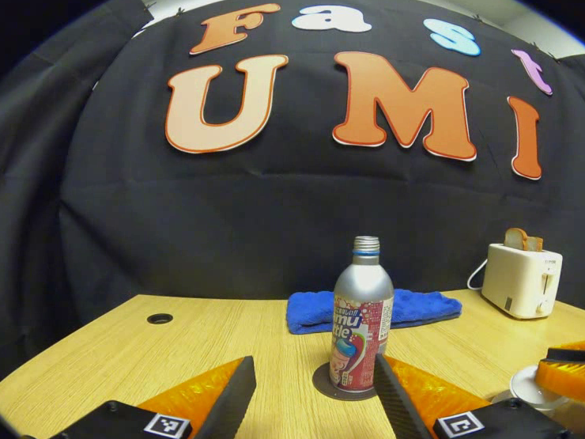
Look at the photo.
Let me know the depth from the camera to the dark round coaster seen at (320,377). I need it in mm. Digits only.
296
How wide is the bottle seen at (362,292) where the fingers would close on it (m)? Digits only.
0.060
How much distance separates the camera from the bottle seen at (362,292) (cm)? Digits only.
23.5
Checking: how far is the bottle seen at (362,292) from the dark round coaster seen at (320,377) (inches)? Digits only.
6.3
